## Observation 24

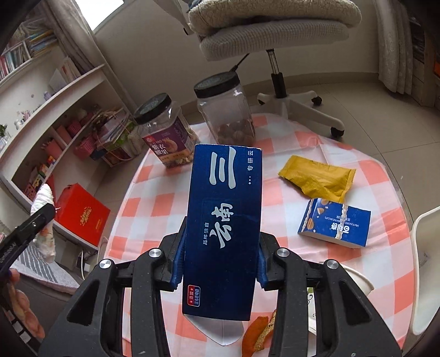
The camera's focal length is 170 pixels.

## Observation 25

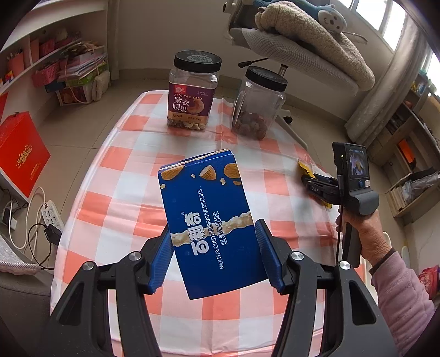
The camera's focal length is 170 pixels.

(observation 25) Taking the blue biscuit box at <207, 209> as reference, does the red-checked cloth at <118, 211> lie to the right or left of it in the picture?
left
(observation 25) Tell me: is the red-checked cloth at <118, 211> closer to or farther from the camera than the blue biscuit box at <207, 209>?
farther
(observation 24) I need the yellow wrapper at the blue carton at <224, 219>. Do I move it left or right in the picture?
left
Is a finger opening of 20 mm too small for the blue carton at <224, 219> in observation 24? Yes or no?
yes
